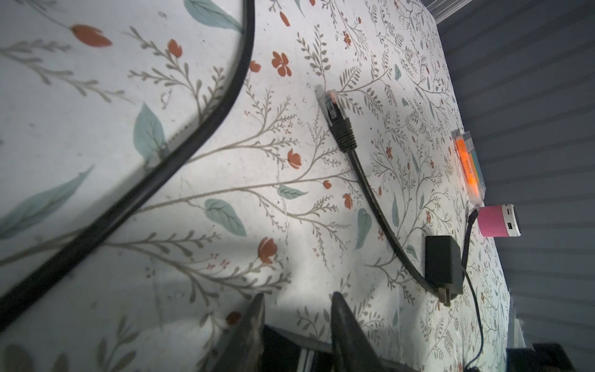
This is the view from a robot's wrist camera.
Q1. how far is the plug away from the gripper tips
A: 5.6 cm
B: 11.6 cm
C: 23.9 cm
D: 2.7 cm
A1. B

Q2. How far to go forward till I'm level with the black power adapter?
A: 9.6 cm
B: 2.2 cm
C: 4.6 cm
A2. A

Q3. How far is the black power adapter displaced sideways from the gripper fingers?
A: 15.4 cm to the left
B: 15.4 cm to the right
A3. B

